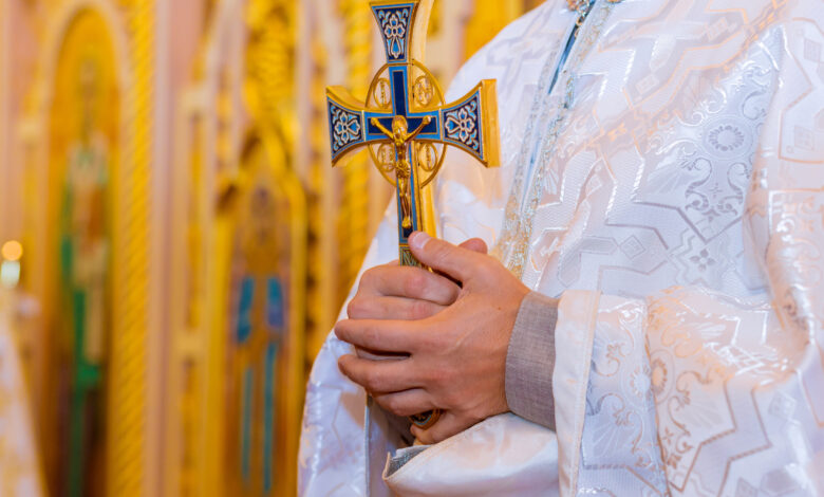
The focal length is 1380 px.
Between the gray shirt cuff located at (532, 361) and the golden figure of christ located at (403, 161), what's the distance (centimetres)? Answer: about 15 centimetres
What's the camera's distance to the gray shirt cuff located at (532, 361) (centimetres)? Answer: about 76 centimetres
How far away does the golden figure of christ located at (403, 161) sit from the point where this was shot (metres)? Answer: about 0.82 metres
